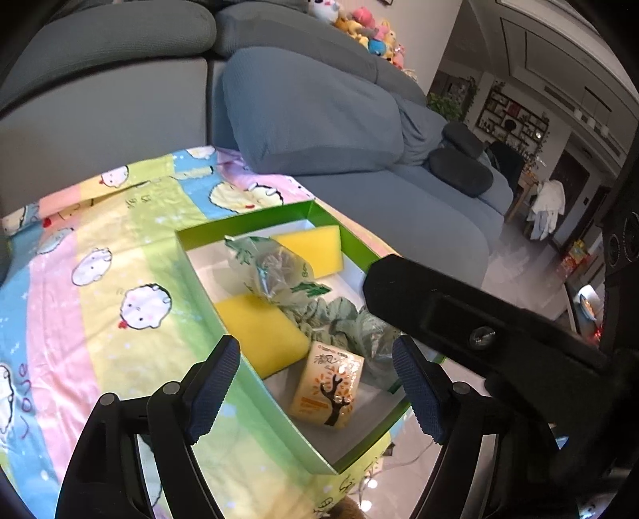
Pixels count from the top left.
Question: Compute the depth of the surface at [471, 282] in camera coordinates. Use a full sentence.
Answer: The scene depth at the surface at [471, 282] is 50.3 centimetres.

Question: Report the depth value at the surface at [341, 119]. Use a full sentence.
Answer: The photo places the surface at [341, 119] at a depth of 57.8 centimetres.

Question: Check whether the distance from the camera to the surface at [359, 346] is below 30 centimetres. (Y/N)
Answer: Y

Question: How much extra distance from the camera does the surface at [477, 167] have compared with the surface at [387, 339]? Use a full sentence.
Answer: The camera's distance to the surface at [477, 167] is greater than its distance to the surface at [387, 339] by 82.2 centimetres.

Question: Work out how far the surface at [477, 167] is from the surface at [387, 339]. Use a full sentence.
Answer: The Euclidean distance from the surface at [477, 167] to the surface at [387, 339] measures 132.2 centimetres.

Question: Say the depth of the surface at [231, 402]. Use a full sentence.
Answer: Looking through the camera, the surface at [231, 402] is about 19.7 centimetres away.

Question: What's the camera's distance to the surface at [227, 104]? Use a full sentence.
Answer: The distance from the camera to the surface at [227, 104] is 44.8 centimetres.

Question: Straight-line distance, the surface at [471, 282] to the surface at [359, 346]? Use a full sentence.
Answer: The surface at [471, 282] and the surface at [359, 346] are 42.4 centimetres apart.

